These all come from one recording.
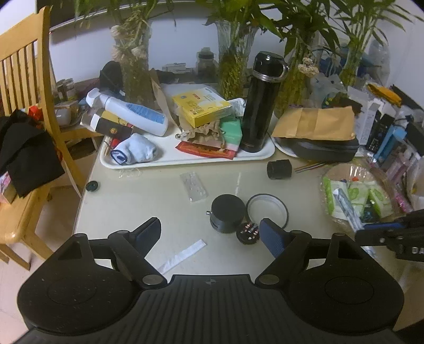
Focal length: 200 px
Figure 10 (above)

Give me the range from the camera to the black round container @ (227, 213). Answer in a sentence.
The scene depth at the black round container @ (227, 213) is 311 mm.

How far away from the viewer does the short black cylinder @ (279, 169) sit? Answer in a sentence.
The range from the camera to the short black cylinder @ (279, 169) is 402 mm.

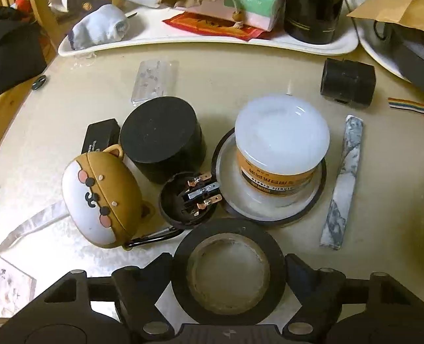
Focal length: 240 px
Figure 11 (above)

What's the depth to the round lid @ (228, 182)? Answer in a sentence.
The camera sees the round lid @ (228, 182) at a depth of 174 mm.

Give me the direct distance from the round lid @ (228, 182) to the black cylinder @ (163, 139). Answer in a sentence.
In the real scene, the round lid @ (228, 182) and the black cylinder @ (163, 139) are separated by 55 mm, point to point.

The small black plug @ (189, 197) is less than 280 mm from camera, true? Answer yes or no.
Yes

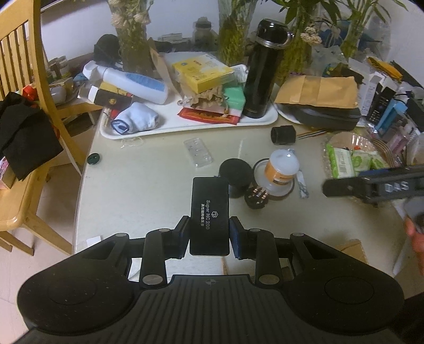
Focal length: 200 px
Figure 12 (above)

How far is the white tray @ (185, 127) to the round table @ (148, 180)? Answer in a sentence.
Measured in 3D, the distance from the white tray @ (185, 127) to the round table @ (148, 180) is 140 mm.

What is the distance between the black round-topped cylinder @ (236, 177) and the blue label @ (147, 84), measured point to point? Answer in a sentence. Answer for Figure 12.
The straight-line distance between the black round-topped cylinder @ (236, 177) and the blue label @ (147, 84) is 306 mm.

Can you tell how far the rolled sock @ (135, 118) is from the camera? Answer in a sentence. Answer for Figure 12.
Along the camera's viewing axis, the rolled sock @ (135, 118) is 377 mm out.

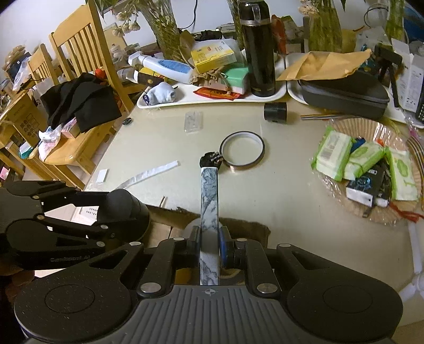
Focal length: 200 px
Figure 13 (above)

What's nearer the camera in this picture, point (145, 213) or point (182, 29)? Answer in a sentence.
The nearer to the camera, of point (145, 213) and point (182, 29), is point (145, 213).

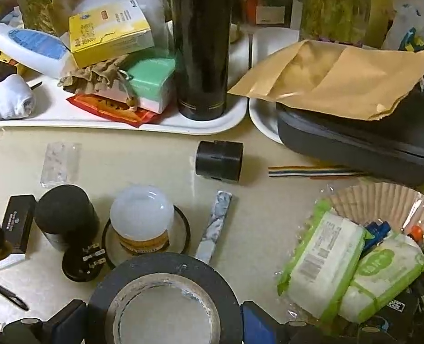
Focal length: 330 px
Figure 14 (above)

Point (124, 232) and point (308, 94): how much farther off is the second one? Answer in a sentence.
Along the optical axis, point (308, 94) is offset behind point (124, 232) by 55 mm.

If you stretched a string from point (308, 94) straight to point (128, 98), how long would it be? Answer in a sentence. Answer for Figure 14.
In the real scene, point (308, 94) and point (128, 98) are separated by 212 mm, point to point.

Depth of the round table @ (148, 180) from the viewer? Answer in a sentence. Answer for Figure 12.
The round table @ (148, 180) sits 345 mm from the camera.

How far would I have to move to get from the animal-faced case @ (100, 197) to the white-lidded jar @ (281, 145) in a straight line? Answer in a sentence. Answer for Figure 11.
A string stretched from the animal-faced case @ (100, 197) to the white-lidded jar @ (281, 145) would measure 112 mm.

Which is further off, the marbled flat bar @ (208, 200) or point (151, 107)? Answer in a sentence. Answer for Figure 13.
Of the marbled flat bar @ (208, 200) and point (151, 107), the more remote from the camera is point (151, 107).

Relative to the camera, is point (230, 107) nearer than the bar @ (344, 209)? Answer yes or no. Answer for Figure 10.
No

